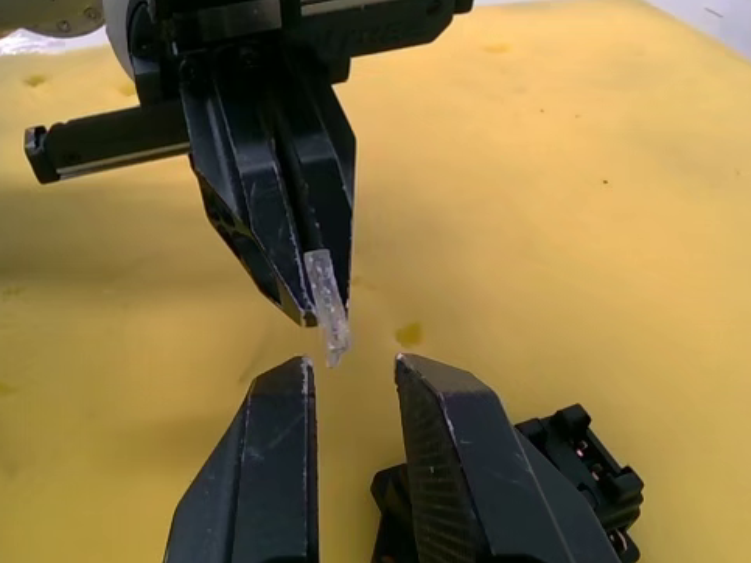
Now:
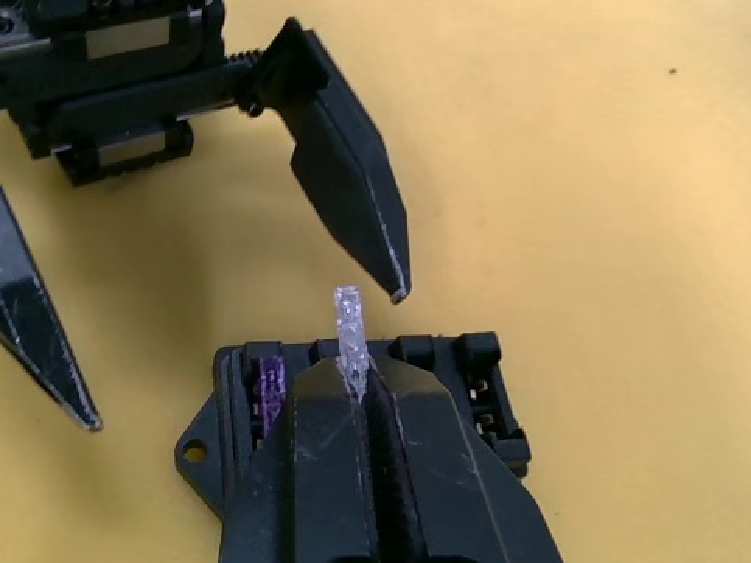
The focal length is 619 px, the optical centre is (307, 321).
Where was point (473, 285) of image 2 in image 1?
[534, 376]
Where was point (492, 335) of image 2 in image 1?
[578, 406]
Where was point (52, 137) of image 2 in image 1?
moved
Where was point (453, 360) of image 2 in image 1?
[555, 431]
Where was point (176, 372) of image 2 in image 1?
[350, 500]
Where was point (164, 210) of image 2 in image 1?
hidden
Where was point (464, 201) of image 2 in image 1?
[500, 316]
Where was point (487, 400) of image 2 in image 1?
[592, 455]
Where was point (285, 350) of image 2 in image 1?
hidden
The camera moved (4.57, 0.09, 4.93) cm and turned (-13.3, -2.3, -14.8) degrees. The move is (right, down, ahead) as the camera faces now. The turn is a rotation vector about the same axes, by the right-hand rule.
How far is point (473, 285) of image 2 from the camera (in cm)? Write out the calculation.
Match in image 1: (534, 376)
Lens distortion: small
With the camera's turn undone = (534, 376) rotated by (13.3, 2.3, 14.8) degrees = (558, 293)
Parallax in x = 558 - 473 = 85 px
Pixels from centre = 558 - 307 = 251 px
Depth = (focal length · move right - pixels from centre · move ahead) / parallax = (619 · 4.57 - 251 · 4.93) / 85 = (2828.83 - 1237.43) / 85 = 1591.4 / 85 = 18.7 cm
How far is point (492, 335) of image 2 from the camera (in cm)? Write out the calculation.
Match in image 1: (578, 406)
Lens distortion: small
With the camera's turn undone = (578, 406) rotated by (13.3, 2.3, 14.8) degrees = (590, 333)
Parallax in x = 590 - 492 = 98 px
Pixels from centre = 590 - 307 = 283 px
Depth = (focal length · move right - pixels from centre · move ahead) / parallax = (619 · 4.57 - 283 · 4.93) / 98 = (2828.83 - 1395.19) / 98 = 1433.64 / 98 = 14.6 cm
